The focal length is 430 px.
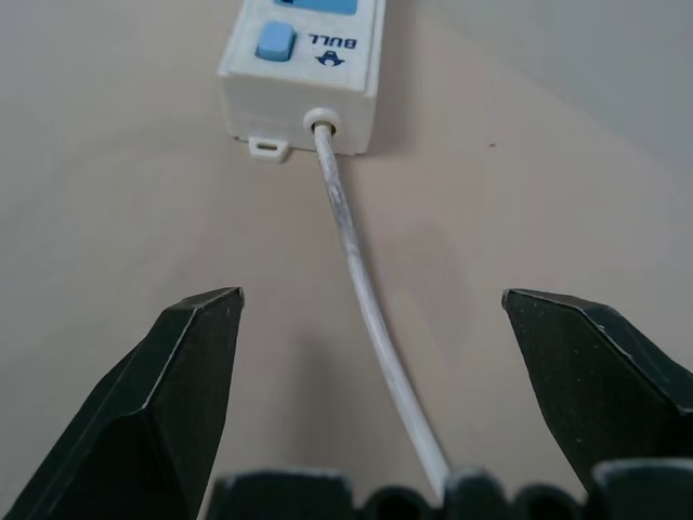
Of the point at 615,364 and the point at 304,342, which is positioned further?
the point at 304,342

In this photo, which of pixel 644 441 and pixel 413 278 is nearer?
pixel 644 441

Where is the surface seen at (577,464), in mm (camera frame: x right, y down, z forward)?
(42, 37, 76)

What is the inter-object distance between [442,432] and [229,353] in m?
0.09

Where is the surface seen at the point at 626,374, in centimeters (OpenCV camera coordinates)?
(4.3, 1.8, 6.5)

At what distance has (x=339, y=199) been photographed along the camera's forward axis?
0.17 metres

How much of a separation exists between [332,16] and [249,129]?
0.06 metres

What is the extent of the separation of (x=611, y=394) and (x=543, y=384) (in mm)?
19

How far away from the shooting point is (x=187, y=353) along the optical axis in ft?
0.23

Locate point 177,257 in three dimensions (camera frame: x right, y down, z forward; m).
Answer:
(-0.062, -0.001, 0.162)

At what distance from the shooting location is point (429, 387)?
5.89 inches

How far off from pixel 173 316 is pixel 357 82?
131mm

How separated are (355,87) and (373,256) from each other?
68mm

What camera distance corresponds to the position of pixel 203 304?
8.0 centimetres

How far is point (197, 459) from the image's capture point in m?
0.07

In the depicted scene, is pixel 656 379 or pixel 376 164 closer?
pixel 656 379

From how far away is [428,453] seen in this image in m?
0.14

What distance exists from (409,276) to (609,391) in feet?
0.35

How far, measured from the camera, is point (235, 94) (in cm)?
17.2

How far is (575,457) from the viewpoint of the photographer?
0.249 feet

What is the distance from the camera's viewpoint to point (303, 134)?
0.19m
